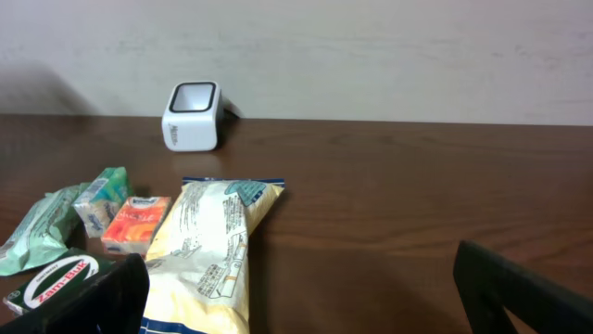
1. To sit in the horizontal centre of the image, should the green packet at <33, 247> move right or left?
right
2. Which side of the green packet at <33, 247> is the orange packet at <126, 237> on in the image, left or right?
right
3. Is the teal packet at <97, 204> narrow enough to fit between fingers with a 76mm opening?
Yes.
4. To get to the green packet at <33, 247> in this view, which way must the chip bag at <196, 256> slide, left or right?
left
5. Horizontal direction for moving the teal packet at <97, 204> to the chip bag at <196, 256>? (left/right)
right
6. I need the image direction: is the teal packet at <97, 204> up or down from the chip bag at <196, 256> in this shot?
up
